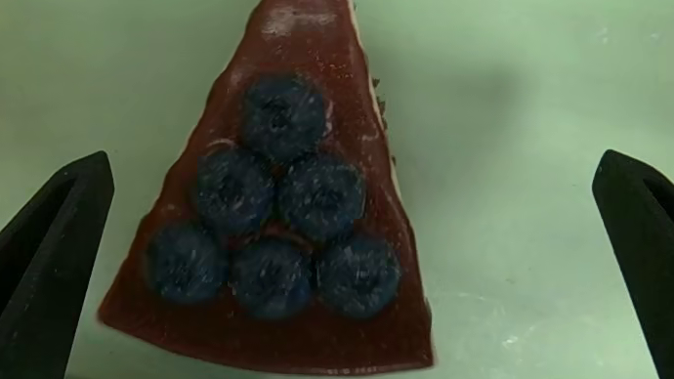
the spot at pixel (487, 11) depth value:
6.6in
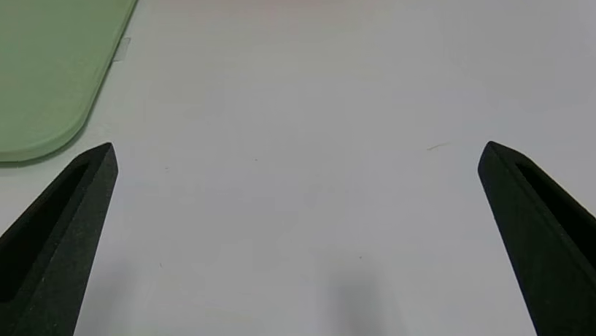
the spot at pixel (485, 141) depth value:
10.8in
